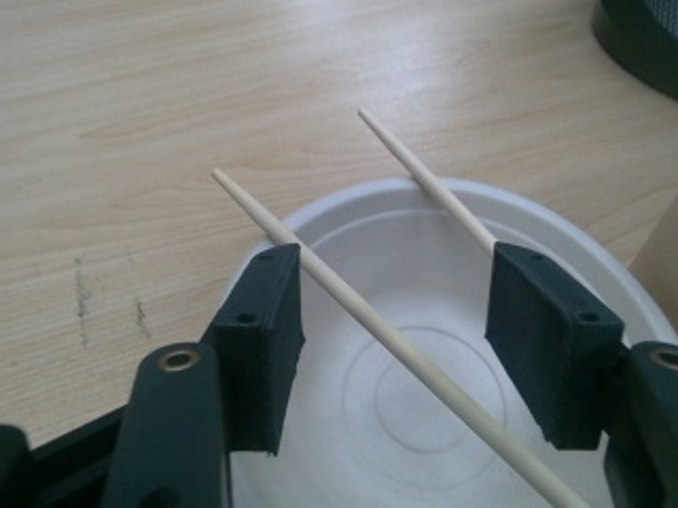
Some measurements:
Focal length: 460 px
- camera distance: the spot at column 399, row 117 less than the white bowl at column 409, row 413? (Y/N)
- N
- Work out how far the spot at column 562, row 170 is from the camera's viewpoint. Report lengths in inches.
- 9.2 inches from the camera.
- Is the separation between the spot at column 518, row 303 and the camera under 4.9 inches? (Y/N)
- Y
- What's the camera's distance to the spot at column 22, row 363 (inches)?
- Close to 6.6 inches.
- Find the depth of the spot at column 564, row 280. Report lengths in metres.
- I'd estimate 0.084 metres.
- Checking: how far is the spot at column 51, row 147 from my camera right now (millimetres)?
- The spot at column 51, row 147 sits about 235 millimetres away.
